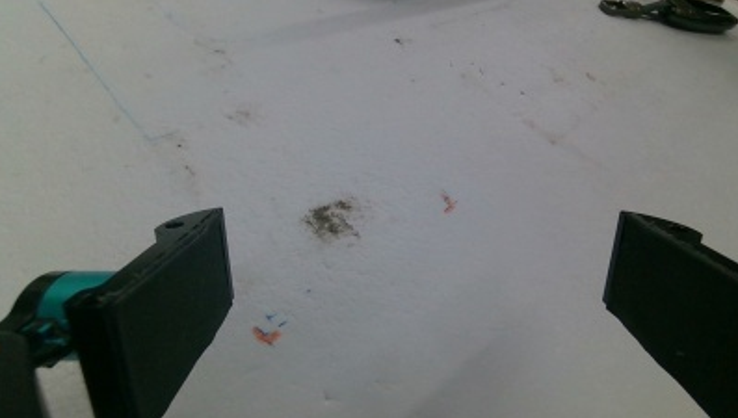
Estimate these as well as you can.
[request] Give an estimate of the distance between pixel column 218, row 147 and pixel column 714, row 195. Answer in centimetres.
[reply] 28.3 cm
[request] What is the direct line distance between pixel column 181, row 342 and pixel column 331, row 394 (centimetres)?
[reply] 7.0 cm
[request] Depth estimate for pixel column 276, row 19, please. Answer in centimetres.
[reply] 26.7 cm
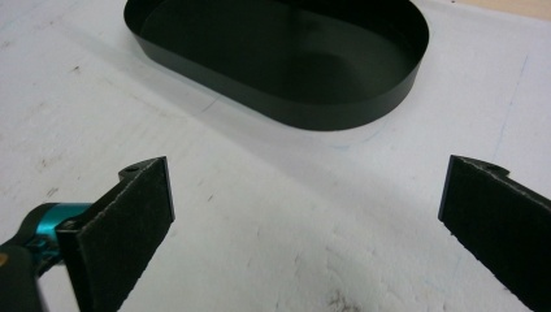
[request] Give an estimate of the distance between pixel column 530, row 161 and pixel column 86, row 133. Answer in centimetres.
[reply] 33.0 cm
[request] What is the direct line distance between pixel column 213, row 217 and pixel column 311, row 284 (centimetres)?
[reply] 7.4 cm
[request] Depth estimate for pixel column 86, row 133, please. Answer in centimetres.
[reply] 23.8 cm
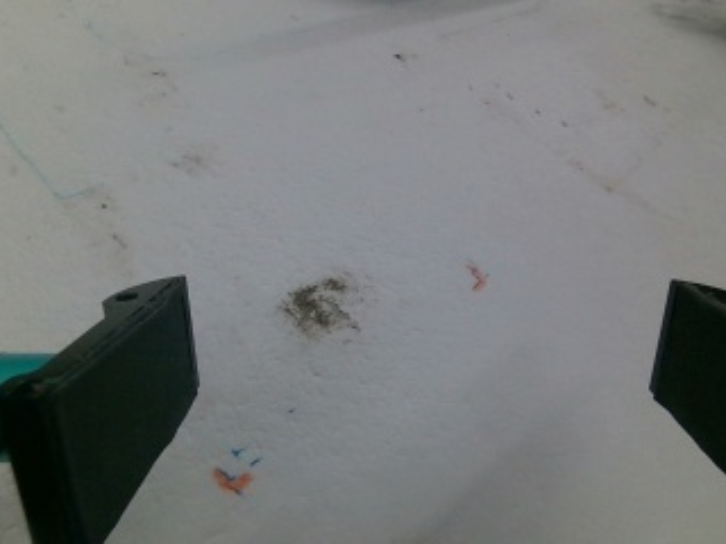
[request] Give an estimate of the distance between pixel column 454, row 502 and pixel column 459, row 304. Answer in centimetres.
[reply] 6.3 cm
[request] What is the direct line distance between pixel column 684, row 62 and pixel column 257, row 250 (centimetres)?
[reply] 33.2 cm
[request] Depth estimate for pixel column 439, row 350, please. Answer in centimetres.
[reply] 15.1 cm
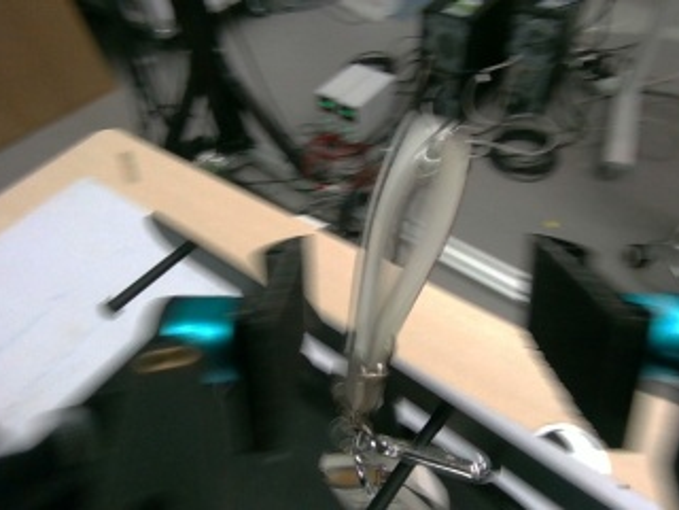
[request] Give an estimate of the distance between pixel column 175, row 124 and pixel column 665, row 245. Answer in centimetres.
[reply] 124.2 cm
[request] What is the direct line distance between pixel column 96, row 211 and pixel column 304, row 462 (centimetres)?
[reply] 34.9 cm
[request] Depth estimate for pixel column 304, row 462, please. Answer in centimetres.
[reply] 32.1 cm
